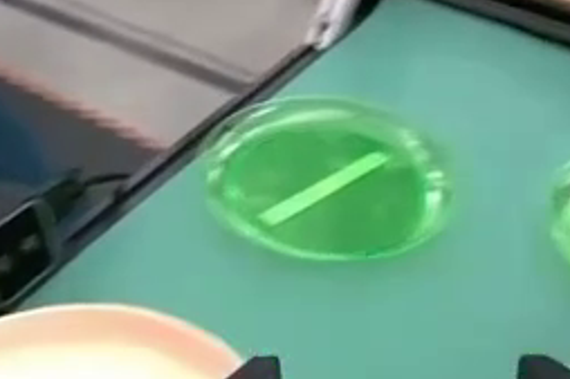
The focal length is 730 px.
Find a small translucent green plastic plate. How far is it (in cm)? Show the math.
Pixel: (326, 173)
Opposite edges: (209, 179), (445, 179)
Apparent span = 445 - 209 = 236 px
Physical span ≈ 15.4 cm
Distance = focal length · physical span / apparent span = 730 · 15.4 / 236 = 47.6 cm
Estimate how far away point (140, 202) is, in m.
0.44
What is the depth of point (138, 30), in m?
1.80
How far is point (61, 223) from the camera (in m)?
0.41
